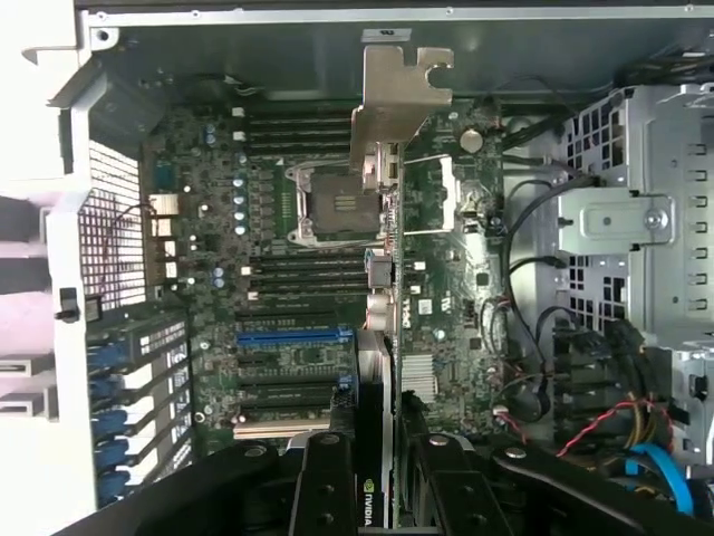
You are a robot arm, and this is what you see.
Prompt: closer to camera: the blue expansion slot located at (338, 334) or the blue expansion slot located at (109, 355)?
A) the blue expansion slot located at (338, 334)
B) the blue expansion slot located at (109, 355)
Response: B) the blue expansion slot located at (109, 355)

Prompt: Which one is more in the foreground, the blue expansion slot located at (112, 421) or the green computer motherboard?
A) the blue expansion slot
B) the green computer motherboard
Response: A) the blue expansion slot

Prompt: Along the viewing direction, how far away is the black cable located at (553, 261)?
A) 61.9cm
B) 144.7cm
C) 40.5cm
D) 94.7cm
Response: C) 40.5cm

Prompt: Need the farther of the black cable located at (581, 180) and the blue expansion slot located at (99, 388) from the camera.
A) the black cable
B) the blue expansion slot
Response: A) the black cable

